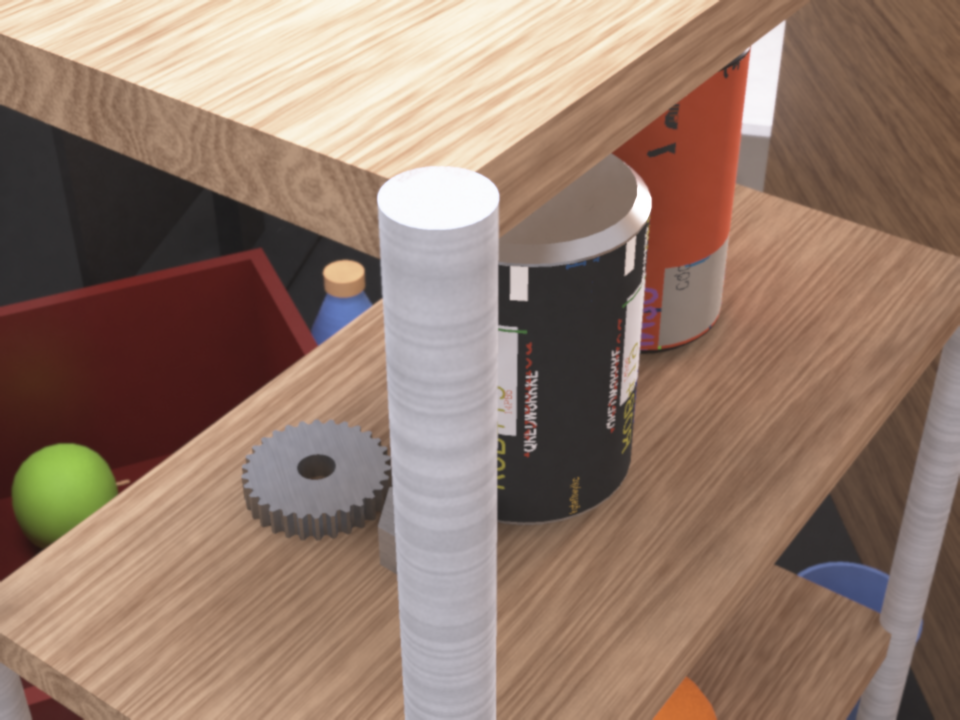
Order the gear at 321,500 and the spot at 74,137 by distance to the camera: which is closest?
Options: the spot at 74,137 | the gear at 321,500
Answer: the gear at 321,500
What depth does the camera see the spot at 290,229 at?
Options: 314.4 cm | 145.1 cm | 681.3 cm
Answer: 145.1 cm
Which one's nearer, the spot at 230,25 or the spot at 77,449?
Options: the spot at 77,449 | the spot at 230,25
Answer: the spot at 230,25
Quick one: depth of the spot at 930,574?
Options: 33.9 cm | 70.5 cm
Answer: 70.5 cm
What distance is there between the gear at 321,500 and the spot at 930,574?
Options: 19.3 cm | 35.5 cm | 65.2 cm
Answer: 35.5 cm
